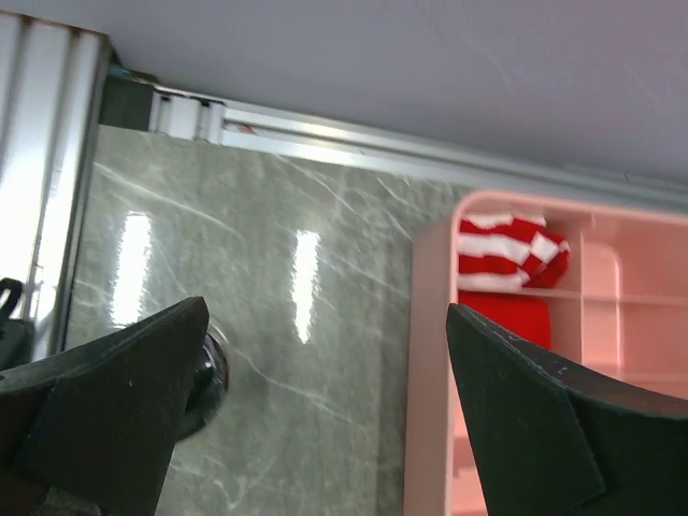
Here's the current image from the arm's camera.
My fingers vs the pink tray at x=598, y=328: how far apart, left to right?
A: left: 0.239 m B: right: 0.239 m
B

